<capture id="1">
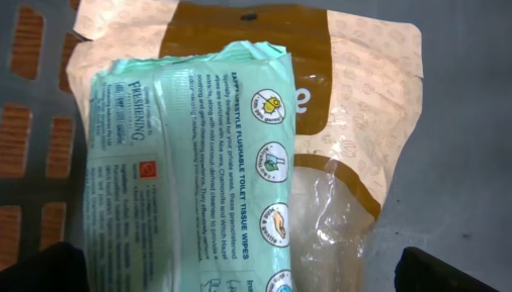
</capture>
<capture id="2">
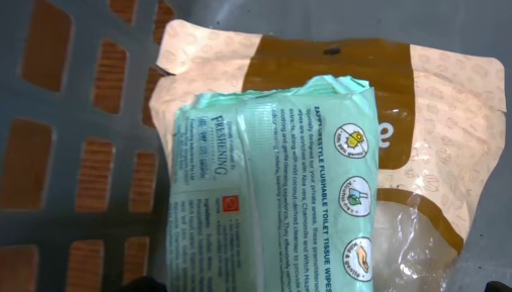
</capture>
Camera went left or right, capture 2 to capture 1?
right
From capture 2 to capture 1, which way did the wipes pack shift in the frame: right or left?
left
